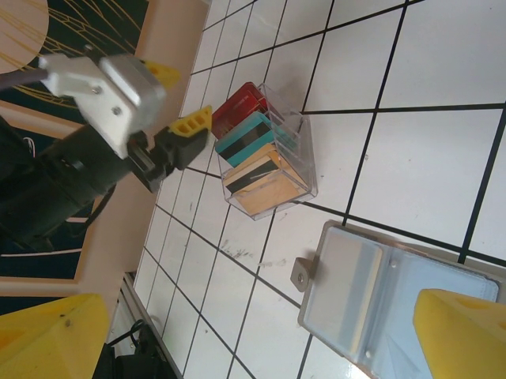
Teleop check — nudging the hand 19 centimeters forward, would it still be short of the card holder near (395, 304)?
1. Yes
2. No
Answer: 2
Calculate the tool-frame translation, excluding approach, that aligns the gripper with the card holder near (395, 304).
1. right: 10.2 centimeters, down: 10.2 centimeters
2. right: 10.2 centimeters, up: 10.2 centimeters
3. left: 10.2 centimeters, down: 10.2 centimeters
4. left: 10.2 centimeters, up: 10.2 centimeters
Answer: 1
